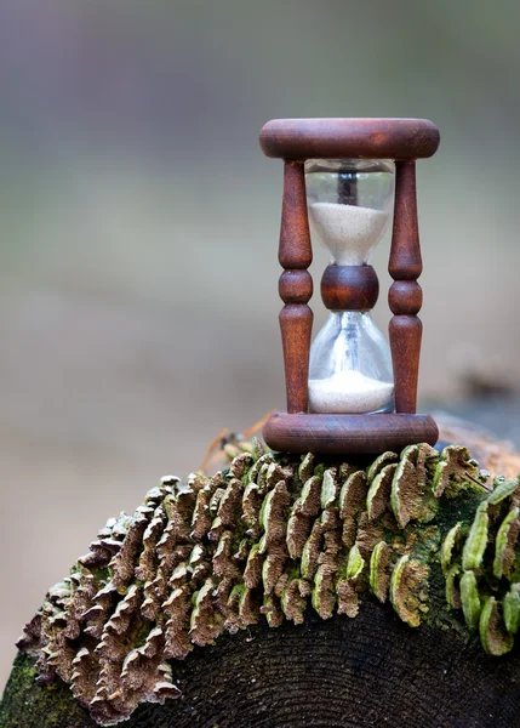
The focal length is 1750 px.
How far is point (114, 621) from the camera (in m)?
0.462
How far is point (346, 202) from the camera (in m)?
0.501
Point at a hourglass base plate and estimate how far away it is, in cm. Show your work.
Location: (347, 432)
Opposite edges: (262, 433), (438, 431)
Apparent size = sqrt((438 - 262)**2 + (433 - 431)**2) = 176 px
True size ~ 4.7 cm
Depth = focal length * true size / apparent size = 1750 * 4.7 / 176 = 46.7 cm
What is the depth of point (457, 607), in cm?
44.4
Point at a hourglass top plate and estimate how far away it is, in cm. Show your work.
Location: (349, 138)
Opposite edges: (260, 138), (439, 138)
Apparent size = 439 - 260 = 179 px
True size ~ 4.8 cm
Depth = focal length * true size / apparent size = 1750 * 4.8 / 179 = 46.9 cm
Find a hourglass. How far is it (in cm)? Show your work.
Location: (350, 228)
Opposite edges: (350, 119), (350, 451)
Apparent size = 451 - 119 = 332 px
True size ~ 9.2 cm
Depth = focal length * true size / apparent size = 1750 * 9.2 / 332 = 48.5 cm
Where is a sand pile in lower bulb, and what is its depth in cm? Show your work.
Location: (348, 393)
Opposite edges: (309, 394), (393, 393)
Apparent size = sqrt((393 - 309)**2 + (394 - 393)**2) = 84 px
True size ~ 2.3 cm
Depth = focal length * true size / apparent size = 1750 * 2.3 / 84 = 47.9 cm
